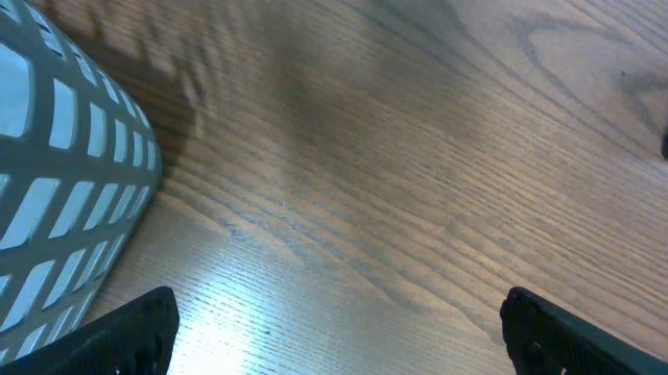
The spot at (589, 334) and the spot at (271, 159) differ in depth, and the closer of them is the spot at (589, 334).
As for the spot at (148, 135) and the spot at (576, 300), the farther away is the spot at (576, 300).
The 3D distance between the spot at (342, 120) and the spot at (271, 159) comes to 6.3 centimeters.
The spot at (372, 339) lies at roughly 26.0 centimeters from the camera.
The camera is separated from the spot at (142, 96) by 24.6 centimeters.
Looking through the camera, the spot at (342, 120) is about 26.4 centimeters away.
